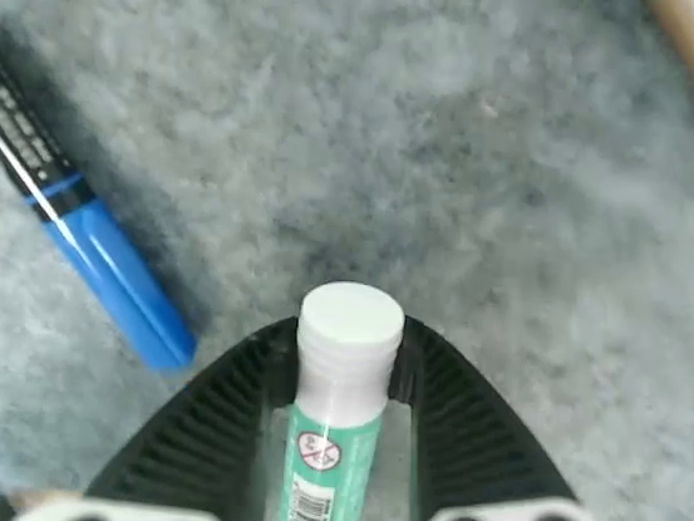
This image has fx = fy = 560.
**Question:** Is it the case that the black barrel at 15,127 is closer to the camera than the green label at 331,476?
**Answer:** Yep.

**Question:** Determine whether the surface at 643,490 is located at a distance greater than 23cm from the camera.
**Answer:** Nope.

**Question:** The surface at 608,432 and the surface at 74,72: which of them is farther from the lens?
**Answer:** surface at 608,432

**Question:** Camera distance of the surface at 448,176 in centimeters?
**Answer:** 11

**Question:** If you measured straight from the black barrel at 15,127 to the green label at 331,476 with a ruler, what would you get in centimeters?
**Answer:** 9

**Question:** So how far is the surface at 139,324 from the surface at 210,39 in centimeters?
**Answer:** 6

